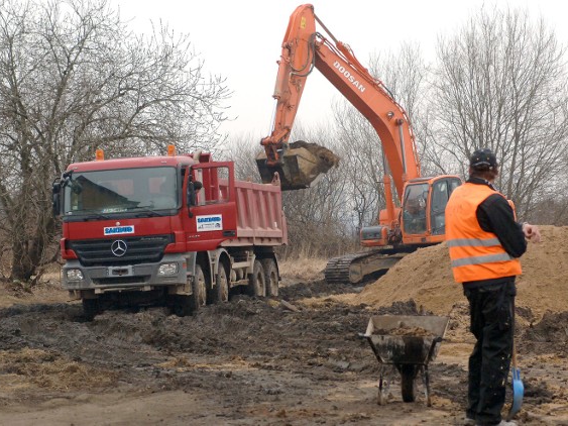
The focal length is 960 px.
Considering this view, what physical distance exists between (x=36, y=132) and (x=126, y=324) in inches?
407

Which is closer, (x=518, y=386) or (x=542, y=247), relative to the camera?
(x=518, y=386)

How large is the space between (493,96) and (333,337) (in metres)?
29.2

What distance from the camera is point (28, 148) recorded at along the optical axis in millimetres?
22590

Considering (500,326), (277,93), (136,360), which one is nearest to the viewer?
(500,326)

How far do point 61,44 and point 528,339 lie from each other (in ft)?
48.3

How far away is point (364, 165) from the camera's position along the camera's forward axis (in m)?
51.2

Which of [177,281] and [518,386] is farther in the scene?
[177,281]

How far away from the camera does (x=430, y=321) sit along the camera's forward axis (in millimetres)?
8422

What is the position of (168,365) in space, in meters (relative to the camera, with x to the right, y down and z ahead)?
(-1.28, 1.70, 10.66)

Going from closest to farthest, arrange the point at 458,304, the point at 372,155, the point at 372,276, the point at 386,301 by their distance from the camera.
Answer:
the point at 458,304, the point at 386,301, the point at 372,276, the point at 372,155

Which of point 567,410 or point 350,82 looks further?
point 350,82

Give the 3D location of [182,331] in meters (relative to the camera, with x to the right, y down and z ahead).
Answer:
(-1.45, 1.69, 13.64)

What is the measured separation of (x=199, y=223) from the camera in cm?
1643

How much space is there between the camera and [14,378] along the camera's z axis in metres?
9.53

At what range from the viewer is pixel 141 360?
1111 centimetres

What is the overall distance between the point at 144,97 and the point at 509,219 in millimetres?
18125

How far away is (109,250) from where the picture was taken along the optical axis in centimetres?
1619

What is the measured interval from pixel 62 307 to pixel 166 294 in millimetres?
3488

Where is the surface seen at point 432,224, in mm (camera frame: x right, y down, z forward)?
(3763, 294, 24190)

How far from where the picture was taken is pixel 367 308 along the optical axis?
17529 millimetres

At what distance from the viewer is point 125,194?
16.3m

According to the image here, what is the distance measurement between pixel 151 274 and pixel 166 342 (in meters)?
3.42
